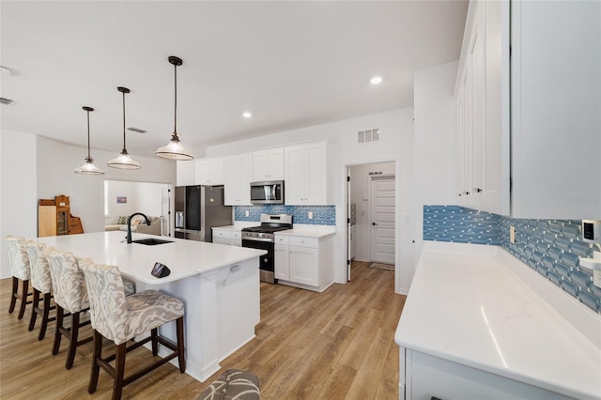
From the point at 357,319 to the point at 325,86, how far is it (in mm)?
2846

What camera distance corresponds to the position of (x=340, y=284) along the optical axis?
404 cm

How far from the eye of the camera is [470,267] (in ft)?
5.99

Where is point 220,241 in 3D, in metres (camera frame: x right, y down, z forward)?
(-1.65, 0.86, 4.89)

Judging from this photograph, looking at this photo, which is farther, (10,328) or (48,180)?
(48,180)

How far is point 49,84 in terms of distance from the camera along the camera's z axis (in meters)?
2.75

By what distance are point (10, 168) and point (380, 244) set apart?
741cm

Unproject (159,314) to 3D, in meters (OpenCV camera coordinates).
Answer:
(-1.05, 0.85, 1.77)

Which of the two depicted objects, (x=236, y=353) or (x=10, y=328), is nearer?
(x=236, y=353)

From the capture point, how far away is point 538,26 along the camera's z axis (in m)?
0.70

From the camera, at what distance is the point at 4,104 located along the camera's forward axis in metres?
3.30

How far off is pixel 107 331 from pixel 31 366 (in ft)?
3.93

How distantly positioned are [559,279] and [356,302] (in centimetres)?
249

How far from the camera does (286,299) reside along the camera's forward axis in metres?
3.48

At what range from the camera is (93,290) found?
1669 millimetres

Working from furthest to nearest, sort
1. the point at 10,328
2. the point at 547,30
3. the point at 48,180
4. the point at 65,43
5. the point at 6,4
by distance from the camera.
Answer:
the point at 48,180
the point at 10,328
the point at 65,43
the point at 6,4
the point at 547,30

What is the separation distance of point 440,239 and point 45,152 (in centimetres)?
722

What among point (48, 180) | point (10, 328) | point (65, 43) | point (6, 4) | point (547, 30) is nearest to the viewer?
point (547, 30)

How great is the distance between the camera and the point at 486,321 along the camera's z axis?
3.33ft

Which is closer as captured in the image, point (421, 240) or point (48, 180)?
point (421, 240)

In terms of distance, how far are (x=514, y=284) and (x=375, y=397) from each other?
48.1 inches

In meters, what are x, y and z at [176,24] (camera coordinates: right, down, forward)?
(-0.98, -1.38, 1.87)

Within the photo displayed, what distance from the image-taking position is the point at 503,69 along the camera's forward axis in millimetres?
747
